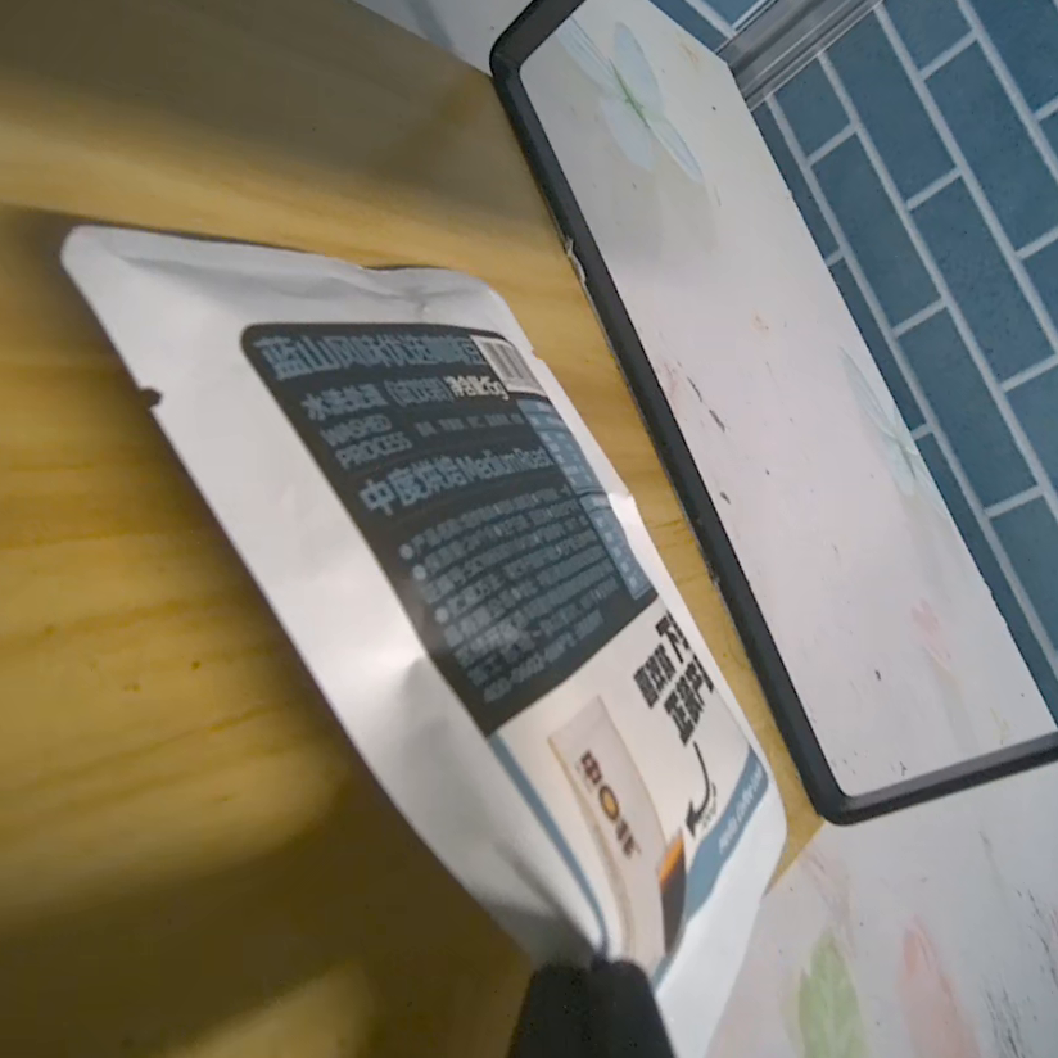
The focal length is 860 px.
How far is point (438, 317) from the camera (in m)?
0.130
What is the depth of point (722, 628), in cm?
21.2
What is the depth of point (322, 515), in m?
0.094
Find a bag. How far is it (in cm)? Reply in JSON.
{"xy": [394, 460], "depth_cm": 10.4}
